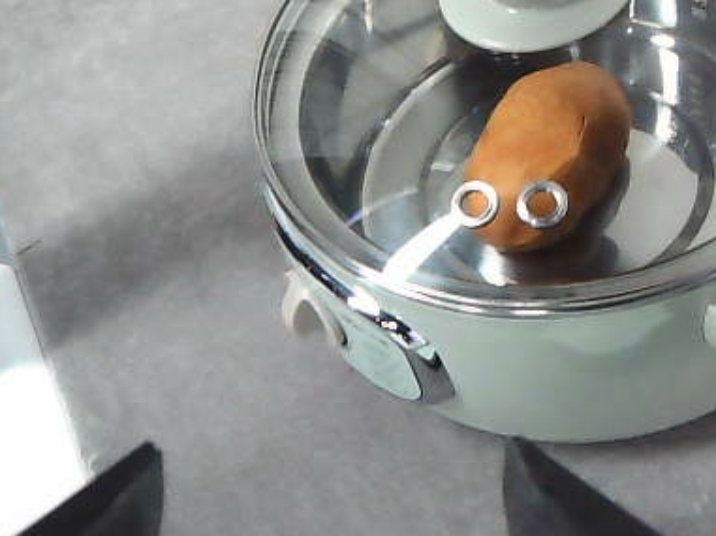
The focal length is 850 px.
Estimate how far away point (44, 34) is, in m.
0.656
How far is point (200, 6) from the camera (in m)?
0.620
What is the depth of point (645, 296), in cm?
26.8
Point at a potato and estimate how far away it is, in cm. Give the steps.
Location: (559, 130)
Endpoints: (499, 247), (596, 66)
Apparent span = √((596 − 499)² + (247 − 66)²) = 205 px
True span ≈ 8.9 cm
Depth = focal length × true span / apparent span = 850 × 8.9 / 205 = 36.9 cm
